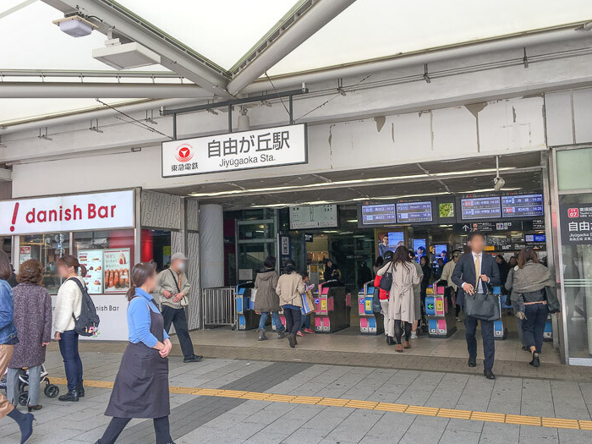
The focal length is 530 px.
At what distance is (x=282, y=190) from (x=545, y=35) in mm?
5744

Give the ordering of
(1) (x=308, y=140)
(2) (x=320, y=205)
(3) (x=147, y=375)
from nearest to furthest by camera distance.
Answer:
(3) (x=147, y=375) < (1) (x=308, y=140) < (2) (x=320, y=205)

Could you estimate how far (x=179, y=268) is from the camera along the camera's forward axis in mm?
7683

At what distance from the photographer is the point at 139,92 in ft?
24.9

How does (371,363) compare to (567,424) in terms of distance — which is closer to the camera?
(567,424)

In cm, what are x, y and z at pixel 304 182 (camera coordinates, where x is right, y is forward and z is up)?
(15, 996, 74)

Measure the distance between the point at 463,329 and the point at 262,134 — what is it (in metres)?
5.86

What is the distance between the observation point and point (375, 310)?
959cm

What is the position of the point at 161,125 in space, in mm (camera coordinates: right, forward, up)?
(-2468, 9697, 1764)

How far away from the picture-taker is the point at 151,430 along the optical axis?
477 cm

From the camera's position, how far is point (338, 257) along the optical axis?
17.4 metres

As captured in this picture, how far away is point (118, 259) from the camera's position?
10345mm

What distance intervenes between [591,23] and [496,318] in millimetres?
3610

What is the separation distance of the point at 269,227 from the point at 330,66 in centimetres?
736

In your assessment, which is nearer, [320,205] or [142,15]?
[142,15]

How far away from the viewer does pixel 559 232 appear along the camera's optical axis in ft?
24.2

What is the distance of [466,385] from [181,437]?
11.0 ft

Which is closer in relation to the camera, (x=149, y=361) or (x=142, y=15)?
(x=149, y=361)

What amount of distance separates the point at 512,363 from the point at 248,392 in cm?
373

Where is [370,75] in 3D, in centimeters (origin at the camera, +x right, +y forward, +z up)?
(112, 816, 223)

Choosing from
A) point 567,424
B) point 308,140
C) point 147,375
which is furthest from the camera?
point 308,140

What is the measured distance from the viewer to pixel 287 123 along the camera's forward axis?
8.52m

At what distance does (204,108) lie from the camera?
28.2ft
